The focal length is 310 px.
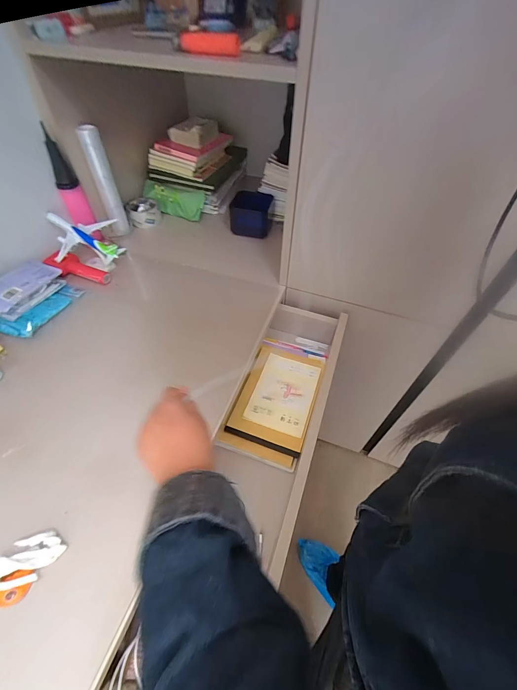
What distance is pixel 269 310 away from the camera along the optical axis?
823mm

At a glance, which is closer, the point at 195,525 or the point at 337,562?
the point at 195,525

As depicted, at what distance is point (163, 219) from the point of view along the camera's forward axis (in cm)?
88.9

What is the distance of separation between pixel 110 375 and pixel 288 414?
1.563 feet

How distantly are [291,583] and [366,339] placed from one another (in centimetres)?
83.5

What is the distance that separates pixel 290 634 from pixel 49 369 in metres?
0.723

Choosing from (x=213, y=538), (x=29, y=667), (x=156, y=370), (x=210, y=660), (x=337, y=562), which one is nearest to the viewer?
(x=210, y=660)

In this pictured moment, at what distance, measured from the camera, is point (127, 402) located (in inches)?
33.10

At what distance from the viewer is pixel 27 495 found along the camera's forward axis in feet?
2.224

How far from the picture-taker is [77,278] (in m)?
0.719

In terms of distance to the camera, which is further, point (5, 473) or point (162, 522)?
point (5, 473)

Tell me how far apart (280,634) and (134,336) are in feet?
2.350

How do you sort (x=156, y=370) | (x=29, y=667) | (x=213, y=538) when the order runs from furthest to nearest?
(x=156, y=370) > (x=29, y=667) > (x=213, y=538)

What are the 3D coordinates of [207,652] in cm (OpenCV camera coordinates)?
(-2.8, 17.0, 17.0)

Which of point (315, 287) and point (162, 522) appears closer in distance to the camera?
point (162, 522)

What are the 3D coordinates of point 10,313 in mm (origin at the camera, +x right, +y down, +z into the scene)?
(-500, -64, 619)

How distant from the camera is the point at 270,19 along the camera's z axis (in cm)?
68.9

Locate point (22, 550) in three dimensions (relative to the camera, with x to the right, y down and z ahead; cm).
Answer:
(-30.7, 26.7, 39.9)

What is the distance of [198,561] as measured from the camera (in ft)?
0.693

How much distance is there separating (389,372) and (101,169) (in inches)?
37.08

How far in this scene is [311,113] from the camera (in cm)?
29.9

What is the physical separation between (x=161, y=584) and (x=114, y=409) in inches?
27.11

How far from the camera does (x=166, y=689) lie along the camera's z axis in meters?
0.165
